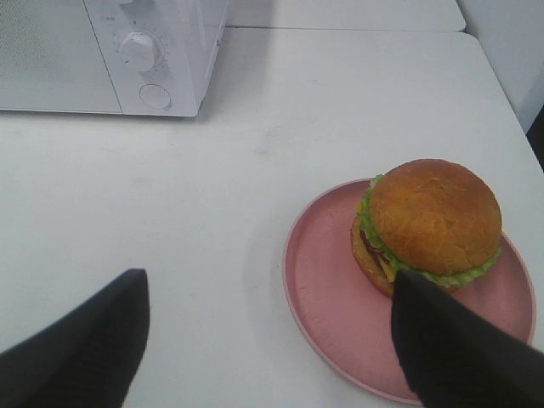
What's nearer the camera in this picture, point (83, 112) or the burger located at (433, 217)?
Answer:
the burger located at (433, 217)
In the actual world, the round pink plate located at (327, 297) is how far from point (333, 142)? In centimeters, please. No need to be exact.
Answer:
21 centimeters
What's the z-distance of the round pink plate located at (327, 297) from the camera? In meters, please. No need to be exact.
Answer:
0.37 meters
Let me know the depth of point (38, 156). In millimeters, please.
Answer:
497 millimeters
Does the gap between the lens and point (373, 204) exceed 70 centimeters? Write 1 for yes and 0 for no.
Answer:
0
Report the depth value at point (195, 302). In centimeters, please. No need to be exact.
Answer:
37 centimeters
